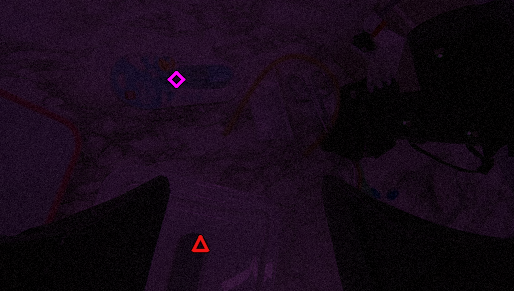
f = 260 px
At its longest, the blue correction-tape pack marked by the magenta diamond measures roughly 16.9 centimetres.
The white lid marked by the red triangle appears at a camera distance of 29.3 centimetres.
